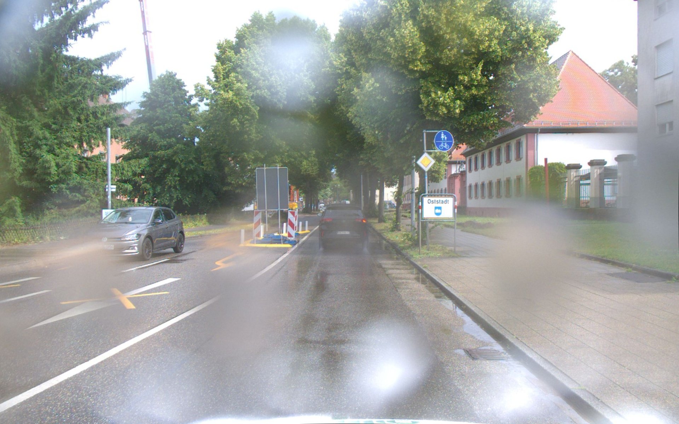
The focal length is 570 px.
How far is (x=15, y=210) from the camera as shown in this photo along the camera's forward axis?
2481 centimetres

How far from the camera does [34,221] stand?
1032 inches

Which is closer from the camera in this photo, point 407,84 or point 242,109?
point 407,84

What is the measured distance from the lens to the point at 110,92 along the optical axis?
94.5 feet

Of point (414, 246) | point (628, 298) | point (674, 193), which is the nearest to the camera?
point (628, 298)

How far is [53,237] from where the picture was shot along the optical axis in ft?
73.6

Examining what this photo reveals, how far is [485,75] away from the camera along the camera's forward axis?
1910 cm

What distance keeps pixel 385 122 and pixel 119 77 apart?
18.3 m

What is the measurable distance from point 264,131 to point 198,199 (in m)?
14.3

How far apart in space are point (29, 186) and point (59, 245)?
7062 mm

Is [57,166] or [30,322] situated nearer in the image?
[30,322]

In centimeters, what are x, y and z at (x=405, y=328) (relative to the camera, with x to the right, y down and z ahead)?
(78, 148, 738)

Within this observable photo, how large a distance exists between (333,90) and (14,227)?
28.3 metres

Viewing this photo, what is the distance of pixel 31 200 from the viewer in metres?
27.1

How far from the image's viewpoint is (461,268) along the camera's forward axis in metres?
13.2

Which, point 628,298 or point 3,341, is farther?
point 628,298

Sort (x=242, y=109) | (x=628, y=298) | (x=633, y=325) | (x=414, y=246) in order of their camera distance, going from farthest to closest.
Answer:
(x=242, y=109)
(x=414, y=246)
(x=628, y=298)
(x=633, y=325)

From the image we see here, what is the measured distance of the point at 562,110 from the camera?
47.3 m

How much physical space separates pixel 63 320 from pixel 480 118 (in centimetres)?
1290

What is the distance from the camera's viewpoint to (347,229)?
19110 mm

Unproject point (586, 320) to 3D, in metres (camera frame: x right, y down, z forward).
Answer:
(3.13, 1.38, 7.39)

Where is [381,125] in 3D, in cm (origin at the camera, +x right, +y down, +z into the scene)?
(122, -261, 1894)

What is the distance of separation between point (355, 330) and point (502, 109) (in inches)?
571
